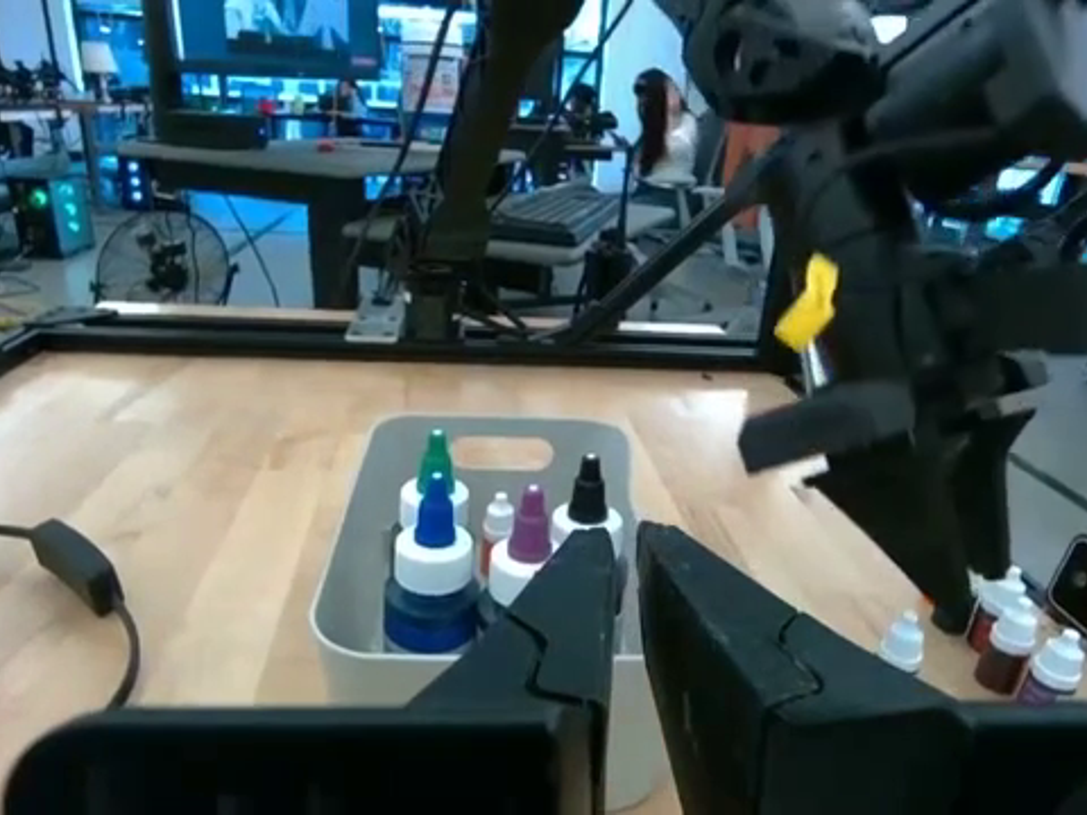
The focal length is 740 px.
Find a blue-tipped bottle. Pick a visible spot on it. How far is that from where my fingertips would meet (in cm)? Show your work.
Where the fingertips would meet: at (617, 542), depth: about 11.0 cm
Blue-tipped bottle: at (431, 596), depth: about 25.7 cm
Forward = object depth - fingertip depth = 25.7 - 11.0 = 14.7 cm
Right of the fingertips: about -5.1 cm
Down from the fingertips: about 4.5 cm
Straight-line distance = sqrt(forward^2 + right^2 + down^2) = sqrt(14.7^2 + (-5.1)^2 + 4.5^2) = 16.2 cm
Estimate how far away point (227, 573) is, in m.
0.40
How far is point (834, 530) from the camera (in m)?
0.49
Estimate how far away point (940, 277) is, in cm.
26.7
